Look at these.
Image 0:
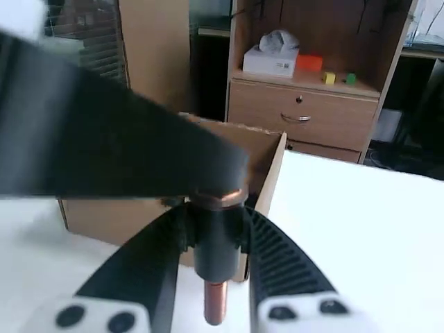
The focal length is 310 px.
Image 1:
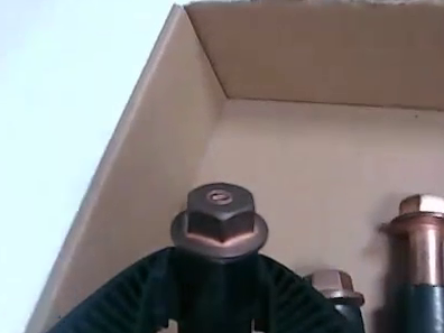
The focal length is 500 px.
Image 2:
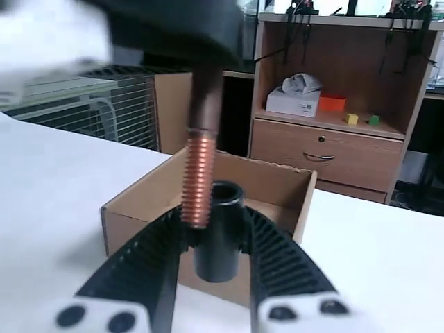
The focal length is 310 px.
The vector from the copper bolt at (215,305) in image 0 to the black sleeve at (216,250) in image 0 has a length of 1.4 inches.
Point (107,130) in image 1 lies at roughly 9.2 inches from the camera.
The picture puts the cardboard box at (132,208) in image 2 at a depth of 10.9 inches.
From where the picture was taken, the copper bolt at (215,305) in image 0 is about 5.6 inches away.
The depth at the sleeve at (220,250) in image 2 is 4.8 inches.
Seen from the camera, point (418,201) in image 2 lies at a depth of 71.6 inches.
